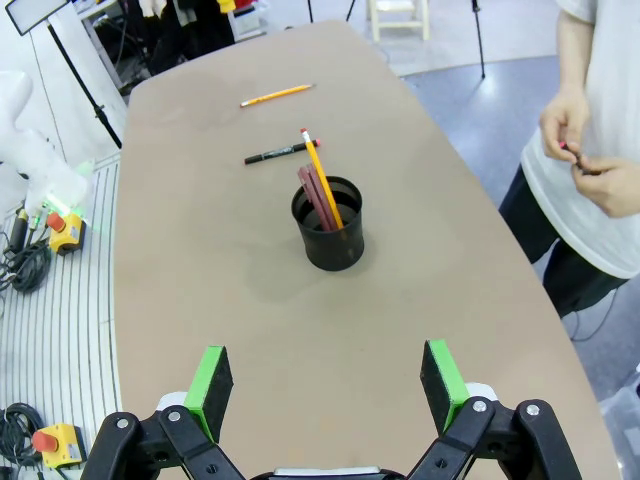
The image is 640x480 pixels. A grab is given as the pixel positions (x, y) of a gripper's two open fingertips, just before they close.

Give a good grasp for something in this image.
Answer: [[297, 247], [369, 230]]

